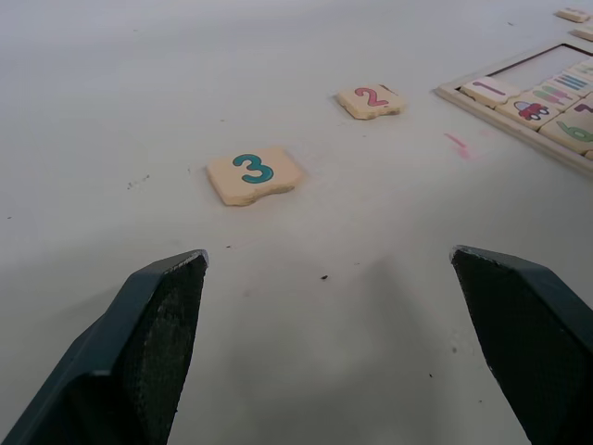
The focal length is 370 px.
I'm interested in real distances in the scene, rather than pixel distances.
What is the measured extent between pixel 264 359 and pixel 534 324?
2.74 inches

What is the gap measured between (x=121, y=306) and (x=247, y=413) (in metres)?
0.050

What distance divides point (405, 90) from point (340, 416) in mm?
202

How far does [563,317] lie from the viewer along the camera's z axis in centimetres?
6.3

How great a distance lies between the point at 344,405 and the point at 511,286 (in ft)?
0.182

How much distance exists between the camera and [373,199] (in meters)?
0.160

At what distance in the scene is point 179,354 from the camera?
0.256 ft

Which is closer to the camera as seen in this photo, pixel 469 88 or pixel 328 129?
pixel 328 129

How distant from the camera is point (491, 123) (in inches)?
8.58

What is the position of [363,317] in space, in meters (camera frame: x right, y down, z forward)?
(0.022, 0.032, 0.121)

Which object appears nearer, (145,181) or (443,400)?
(443,400)

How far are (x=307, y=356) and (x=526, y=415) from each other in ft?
0.187

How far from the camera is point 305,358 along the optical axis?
109mm

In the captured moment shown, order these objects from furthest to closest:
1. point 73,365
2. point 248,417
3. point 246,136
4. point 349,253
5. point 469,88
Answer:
1. point 469,88
2. point 246,136
3. point 349,253
4. point 248,417
5. point 73,365

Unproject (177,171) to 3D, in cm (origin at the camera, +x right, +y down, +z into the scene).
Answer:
(-5.2, -2.1, 15.8)

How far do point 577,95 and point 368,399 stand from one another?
0.264 meters

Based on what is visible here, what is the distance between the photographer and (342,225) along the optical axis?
148 mm

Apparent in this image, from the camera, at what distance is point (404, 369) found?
0.110 metres

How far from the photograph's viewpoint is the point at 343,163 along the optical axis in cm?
17.6

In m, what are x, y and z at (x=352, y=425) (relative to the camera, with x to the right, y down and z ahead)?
(0.015, 0.055, 0.098)

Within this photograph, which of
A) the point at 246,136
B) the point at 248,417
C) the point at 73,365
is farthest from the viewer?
the point at 246,136

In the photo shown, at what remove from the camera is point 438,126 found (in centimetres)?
21.0

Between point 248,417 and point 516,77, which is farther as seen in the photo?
point 516,77
